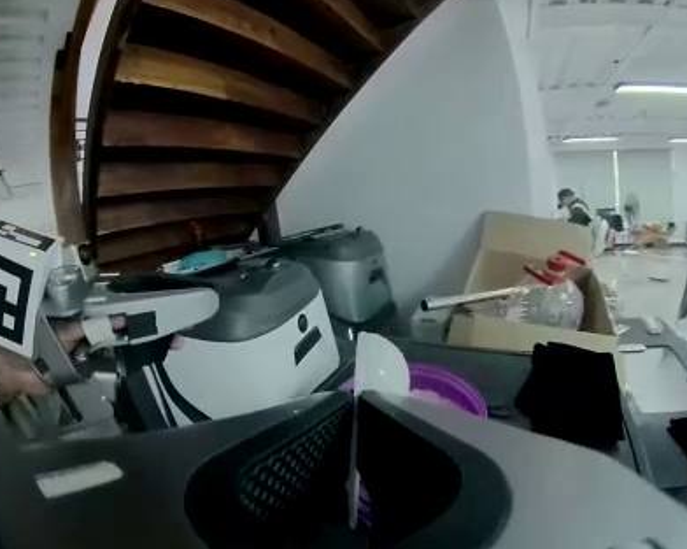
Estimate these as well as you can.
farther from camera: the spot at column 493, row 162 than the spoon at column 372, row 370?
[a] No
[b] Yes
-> [b] Yes
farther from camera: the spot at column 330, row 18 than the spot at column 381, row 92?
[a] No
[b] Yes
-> [a] No
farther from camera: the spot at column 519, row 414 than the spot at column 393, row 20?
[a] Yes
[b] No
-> [b] No
